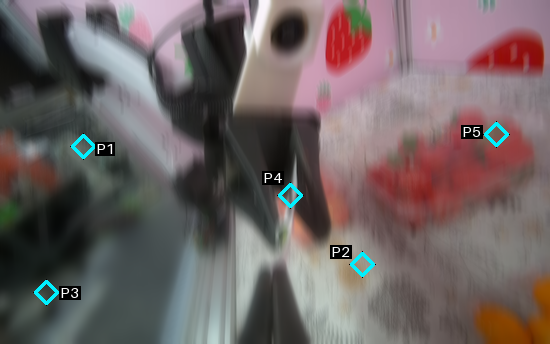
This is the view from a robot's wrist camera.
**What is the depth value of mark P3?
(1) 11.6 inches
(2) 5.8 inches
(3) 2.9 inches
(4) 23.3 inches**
(4) 23.3 inches

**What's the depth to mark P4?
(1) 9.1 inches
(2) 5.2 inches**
(2) 5.2 inches

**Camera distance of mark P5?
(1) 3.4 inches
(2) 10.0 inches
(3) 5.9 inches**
(2) 10.0 inches

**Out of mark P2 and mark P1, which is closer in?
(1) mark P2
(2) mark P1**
(1) mark P2

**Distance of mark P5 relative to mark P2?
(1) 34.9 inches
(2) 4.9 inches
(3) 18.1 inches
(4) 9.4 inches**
(4) 9.4 inches

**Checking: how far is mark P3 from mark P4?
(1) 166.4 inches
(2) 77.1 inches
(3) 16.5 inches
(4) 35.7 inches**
(4) 35.7 inches

